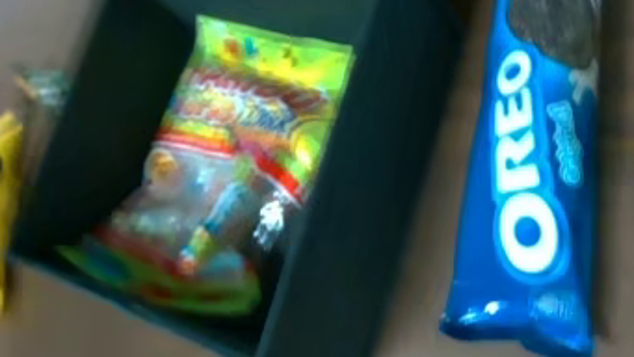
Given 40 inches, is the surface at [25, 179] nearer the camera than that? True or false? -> True.
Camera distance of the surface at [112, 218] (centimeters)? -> 34.7 centimeters.
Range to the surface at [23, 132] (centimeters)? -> 49.4 centimeters.
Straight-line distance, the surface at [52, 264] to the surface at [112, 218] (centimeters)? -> 5.1 centimeters.
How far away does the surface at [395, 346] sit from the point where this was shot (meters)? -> 0.271 meters.
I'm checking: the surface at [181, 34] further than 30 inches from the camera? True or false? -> False.
